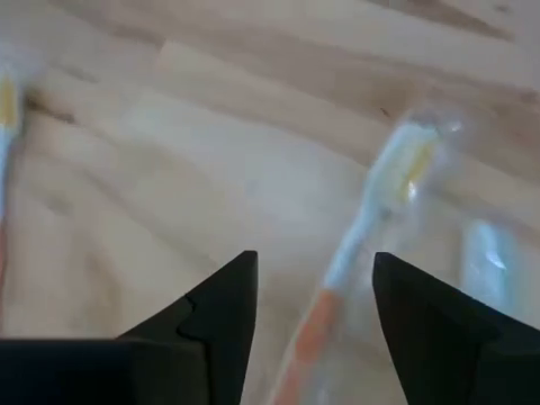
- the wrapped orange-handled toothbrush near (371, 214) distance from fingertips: 36 mm
